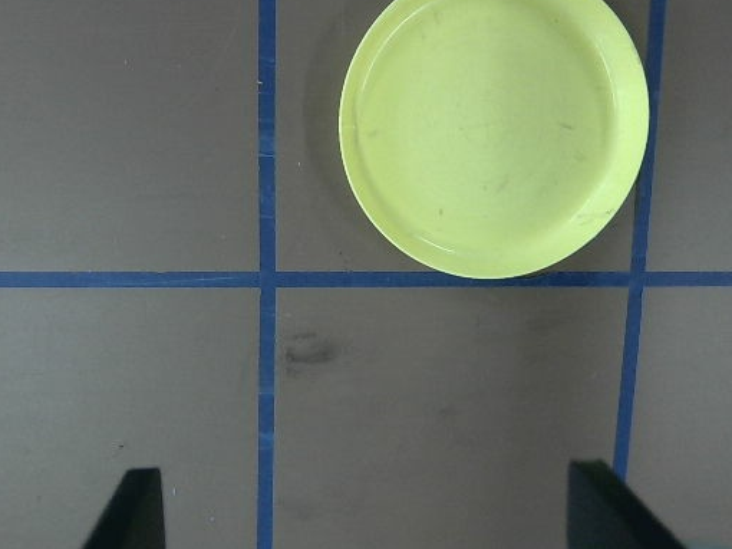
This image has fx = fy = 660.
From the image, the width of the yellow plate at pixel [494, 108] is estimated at 7 inches.
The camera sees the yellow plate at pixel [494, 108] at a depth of 16 inches.
